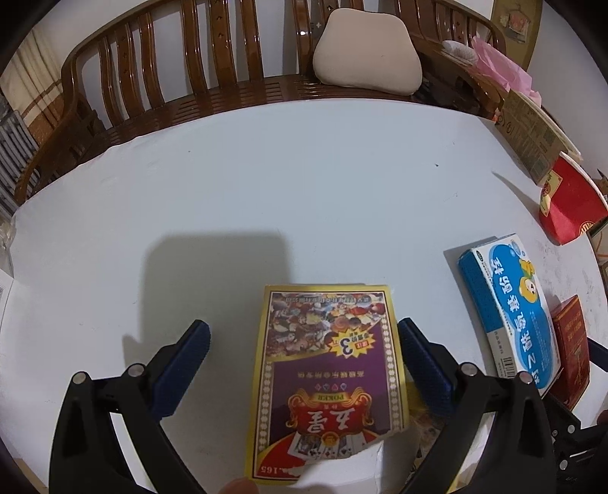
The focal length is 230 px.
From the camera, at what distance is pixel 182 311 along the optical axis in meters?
0.119

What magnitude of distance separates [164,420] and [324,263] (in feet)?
0.434

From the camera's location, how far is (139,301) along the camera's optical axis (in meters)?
0.122

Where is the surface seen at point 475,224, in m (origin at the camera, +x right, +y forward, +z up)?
(0.133, 0.141, 0.024)

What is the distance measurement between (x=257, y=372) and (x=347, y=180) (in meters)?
0.137

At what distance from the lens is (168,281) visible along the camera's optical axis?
128mm

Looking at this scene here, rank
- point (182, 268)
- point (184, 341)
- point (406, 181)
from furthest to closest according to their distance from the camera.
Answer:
point (406, 181)
point (182, 268)
point (184, 341)

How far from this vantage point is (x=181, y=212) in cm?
15.3

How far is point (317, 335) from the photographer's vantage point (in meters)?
0.089

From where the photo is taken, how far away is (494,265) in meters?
0.104

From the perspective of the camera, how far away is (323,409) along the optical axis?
69 mm

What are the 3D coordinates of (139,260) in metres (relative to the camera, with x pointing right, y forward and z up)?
(-0.115, 0.135, -0.003)

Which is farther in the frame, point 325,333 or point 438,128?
point 438,128

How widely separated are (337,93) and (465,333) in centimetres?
82.9

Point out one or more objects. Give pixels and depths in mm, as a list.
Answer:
- playing-card box (326,374): 79 mm
- table (265,183): 161 mm

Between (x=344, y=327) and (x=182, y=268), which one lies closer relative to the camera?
(x=344, y=327)

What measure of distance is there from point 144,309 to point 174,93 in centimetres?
112.2

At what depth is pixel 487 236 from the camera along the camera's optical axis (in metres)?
0.136
